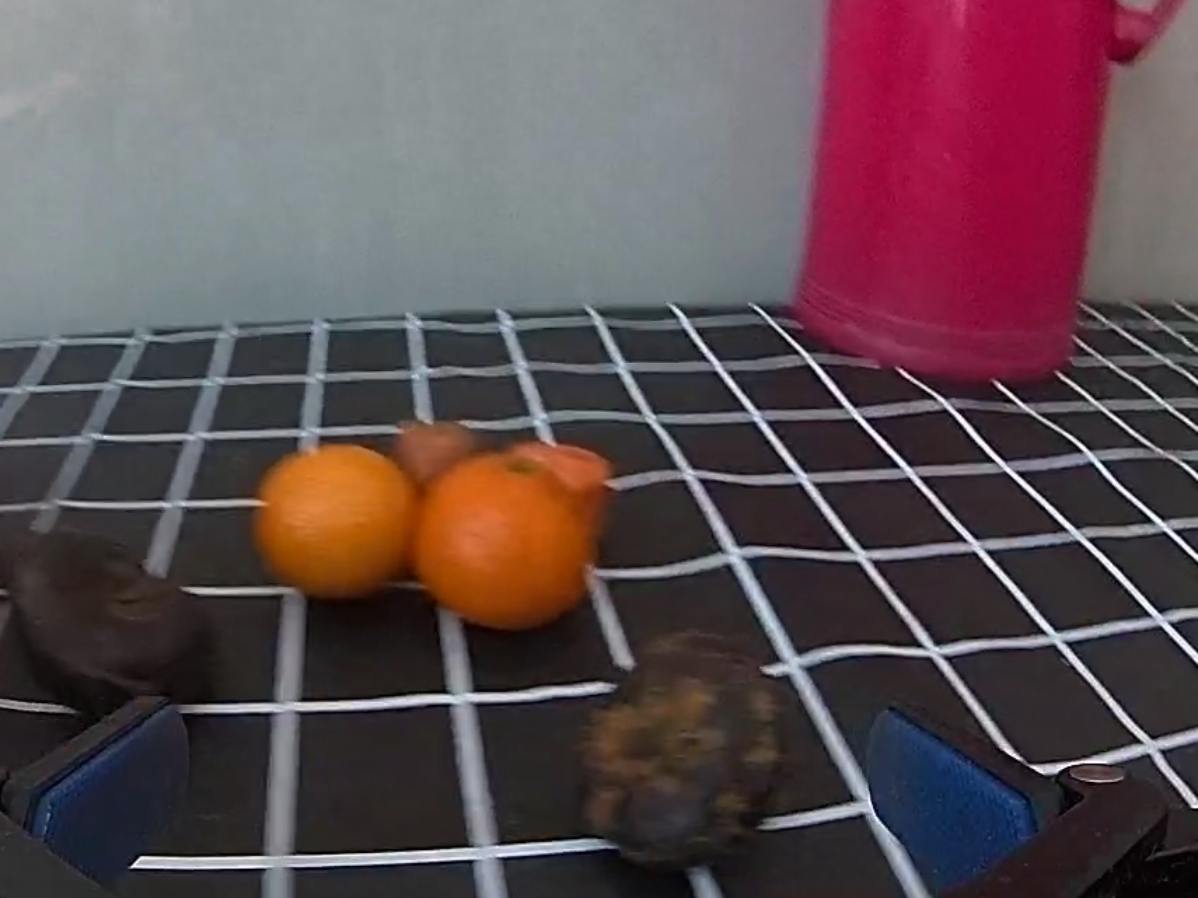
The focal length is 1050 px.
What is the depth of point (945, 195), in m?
0.386
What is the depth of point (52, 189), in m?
0.432
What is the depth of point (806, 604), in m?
0.263
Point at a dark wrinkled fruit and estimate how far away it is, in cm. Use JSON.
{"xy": [688, 750], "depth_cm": 17.6}
